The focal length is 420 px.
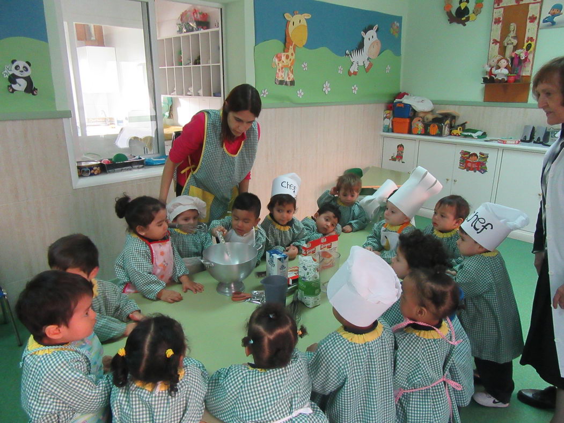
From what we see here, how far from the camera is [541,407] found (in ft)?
6.24

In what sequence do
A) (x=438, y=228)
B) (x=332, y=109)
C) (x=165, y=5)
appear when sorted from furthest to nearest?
(x=165, y=5)
(x=332, y=109)
(x=438, y=228)

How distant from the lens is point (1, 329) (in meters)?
2.52

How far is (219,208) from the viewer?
2.32m

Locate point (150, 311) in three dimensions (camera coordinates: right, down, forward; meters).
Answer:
(-0.48, 0.36, 1.53)

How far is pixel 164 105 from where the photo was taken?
5484 mm

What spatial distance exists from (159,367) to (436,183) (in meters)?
1.65

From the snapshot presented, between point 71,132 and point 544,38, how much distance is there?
4.09 meters

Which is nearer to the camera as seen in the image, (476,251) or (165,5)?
(476,251)

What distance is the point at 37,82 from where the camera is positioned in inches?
96.4

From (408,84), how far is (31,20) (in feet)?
12.8

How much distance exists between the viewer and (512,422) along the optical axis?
1.82 metres

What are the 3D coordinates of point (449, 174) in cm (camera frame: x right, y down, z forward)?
(175, -39, 436)

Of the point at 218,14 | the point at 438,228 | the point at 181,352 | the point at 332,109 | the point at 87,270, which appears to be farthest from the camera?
the point at 332,109

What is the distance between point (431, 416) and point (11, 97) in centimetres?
262

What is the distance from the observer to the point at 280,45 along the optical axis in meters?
3.61

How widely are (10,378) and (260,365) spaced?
5.59ft

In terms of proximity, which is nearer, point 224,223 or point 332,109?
point 224,223

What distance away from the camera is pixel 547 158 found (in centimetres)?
156

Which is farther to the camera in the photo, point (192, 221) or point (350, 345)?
point (192, 221)

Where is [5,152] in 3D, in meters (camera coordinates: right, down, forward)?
(-1.60, -0.34, 2.43)

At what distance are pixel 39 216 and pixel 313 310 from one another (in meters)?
2.00

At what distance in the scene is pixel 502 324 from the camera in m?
1.70
